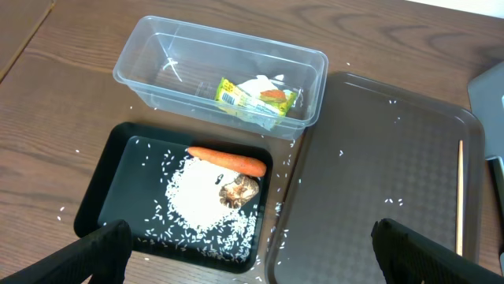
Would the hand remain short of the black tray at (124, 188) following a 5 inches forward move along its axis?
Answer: yes
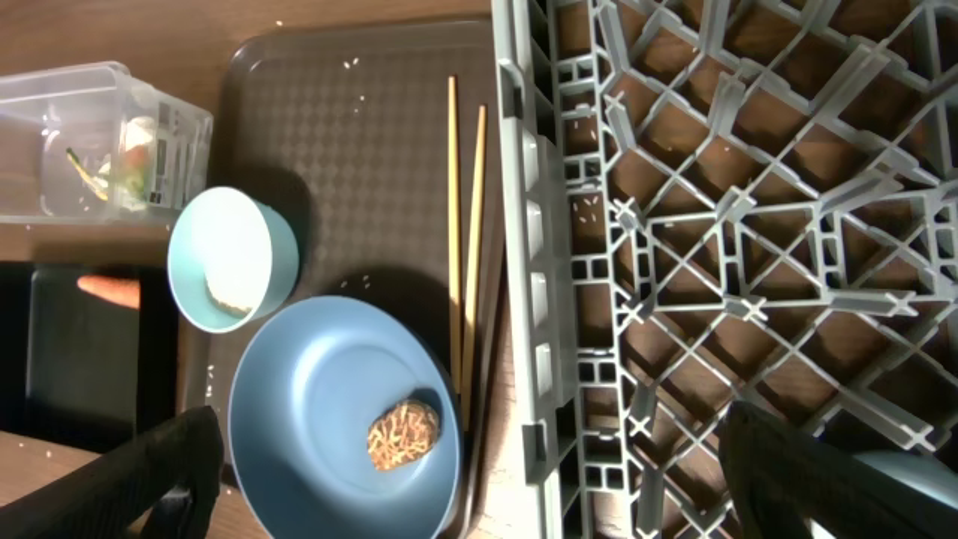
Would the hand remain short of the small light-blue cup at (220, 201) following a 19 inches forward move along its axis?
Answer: no
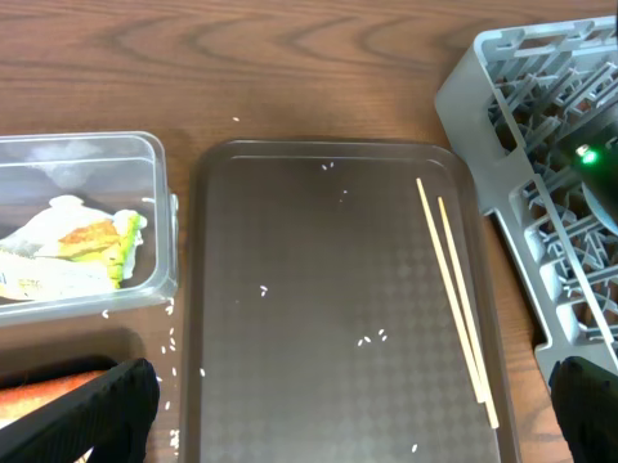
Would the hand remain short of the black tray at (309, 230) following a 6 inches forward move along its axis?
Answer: yes
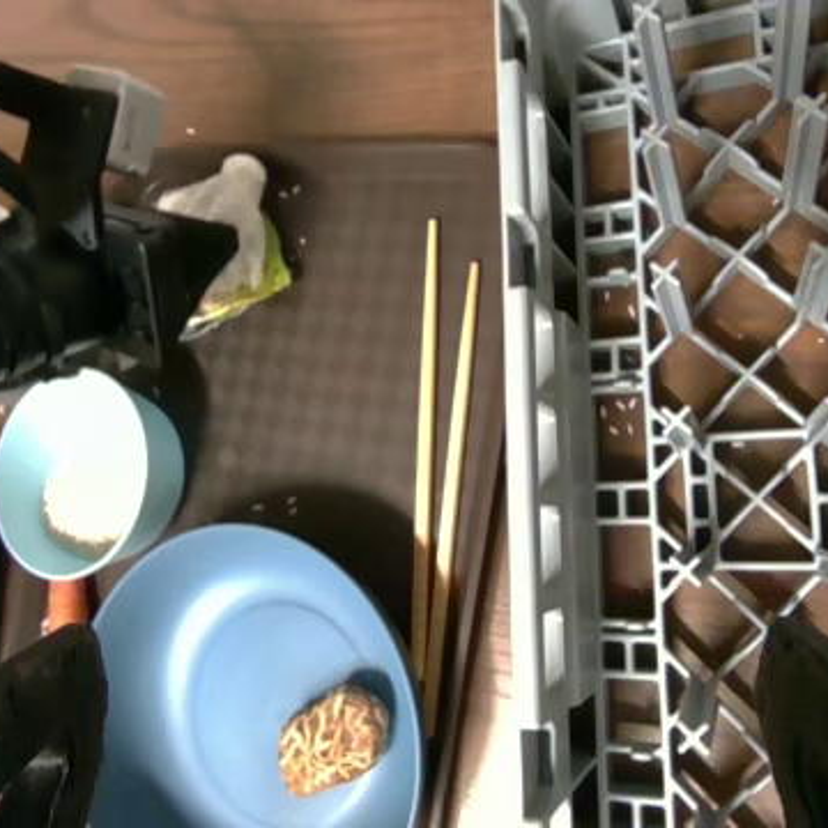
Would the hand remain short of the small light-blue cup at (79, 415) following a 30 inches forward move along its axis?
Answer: no
